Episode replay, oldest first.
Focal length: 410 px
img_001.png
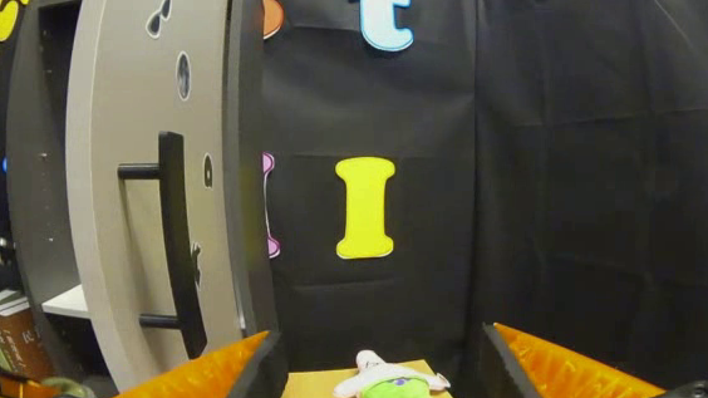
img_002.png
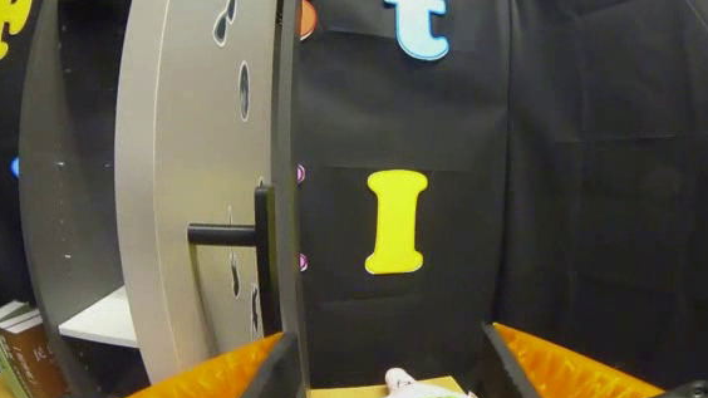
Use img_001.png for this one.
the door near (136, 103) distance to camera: 0.215m
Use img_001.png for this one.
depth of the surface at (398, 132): 1.146m
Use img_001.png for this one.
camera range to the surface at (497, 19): 1.075m
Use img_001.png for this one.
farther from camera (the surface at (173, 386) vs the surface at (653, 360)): the surface at (653, 360)
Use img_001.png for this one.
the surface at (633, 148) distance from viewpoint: 0.670m
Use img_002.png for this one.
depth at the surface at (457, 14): 1.085m
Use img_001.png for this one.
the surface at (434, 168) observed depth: 1.190m
